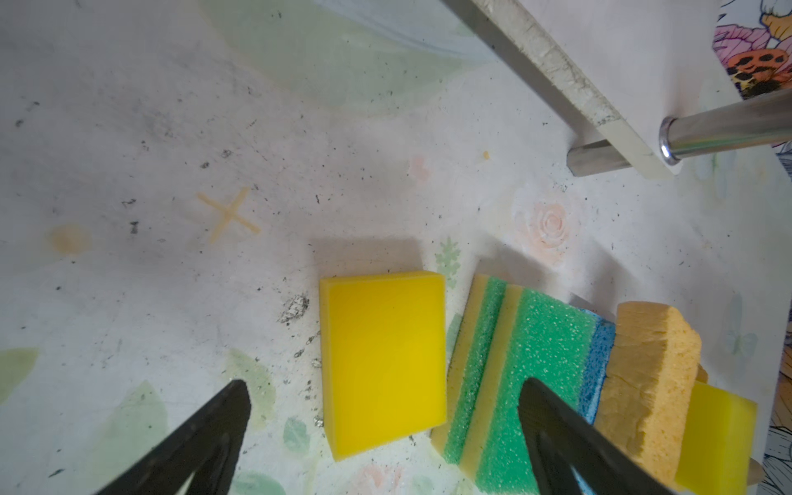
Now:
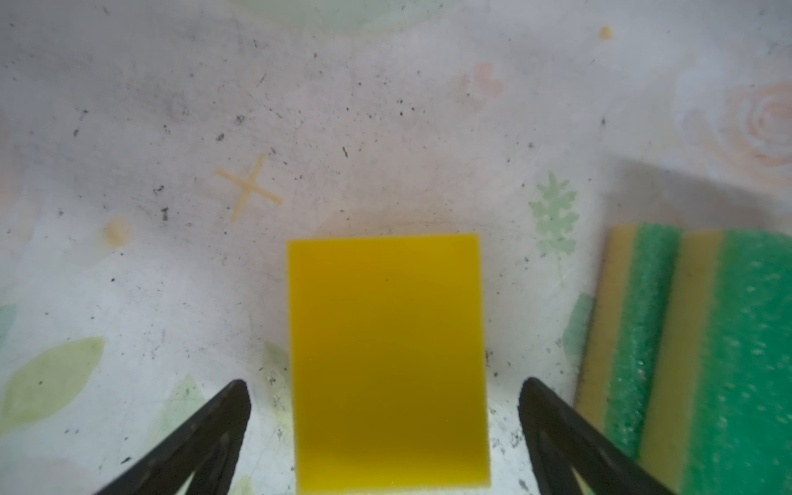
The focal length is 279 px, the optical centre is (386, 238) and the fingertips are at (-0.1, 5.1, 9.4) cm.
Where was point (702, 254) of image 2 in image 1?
[513, 298]
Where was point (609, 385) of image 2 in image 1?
[464, 369]
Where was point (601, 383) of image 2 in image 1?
[461, 368]
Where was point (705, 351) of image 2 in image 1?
[509, 350]
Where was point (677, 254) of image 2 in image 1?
[503, 296]
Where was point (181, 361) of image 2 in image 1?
[138, 369]
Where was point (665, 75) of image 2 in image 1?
[510, 188]
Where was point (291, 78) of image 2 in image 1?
[279, 129]
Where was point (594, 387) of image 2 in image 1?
[457, 371]
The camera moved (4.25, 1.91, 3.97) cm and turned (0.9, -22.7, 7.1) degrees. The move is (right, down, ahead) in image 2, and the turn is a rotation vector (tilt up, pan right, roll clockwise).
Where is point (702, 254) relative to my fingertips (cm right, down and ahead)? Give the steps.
In image 1: (513, 298)
Lens distortion: small, but non-square pixels can throw off triangulation
Depth ≈ 9.6 cm
Right of the camera = (x - centre x) × depth / focal length = (702 - 386) × 9.6 / 279 = 10.9 cm
Down from the camera = (y - centre y) × depth / focal length = (254 - 238) × 9.6 / 279 = 0.6 cm
From the fingertips = (right, down, depth) - fingertips = (10.9, 0.6, 9.6) - (-0.1, 5.1, 9.4) = (11.0, -4.5, 0.2) cm
Is that point where the fingertips would close? no
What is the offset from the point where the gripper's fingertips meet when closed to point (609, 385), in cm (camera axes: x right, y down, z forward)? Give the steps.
In image 1: (464, 369)
Lens distortion: small
With the camera's turn undone = (464, 369) rotated by (-0.9, 22.7, -7.1) degrees = (630, 386)
Shift in x = 630 - 609 = 21 px
Pixels from centre = 630 - 386 = 244 px
Depth = (focal length × move right - pixels from centre × move ahead) / shift = (279 × 4.25 - 244 × 3.97) / 21 = (1185.75 - 968.68) / 21 = 217.07 / 21 = 10.3 cm
Right of the camera ≈ 8.2 cm
Down from the camera ≈ 5.1 cm
From the fingertips = (right, down, depth) - fingertips = (8.2, 5.1, 10.3) - (-0.1, 5.1, 9.4) = (8.3, 0.0, 0.9) cm
Is that point where the fingertips would close? no
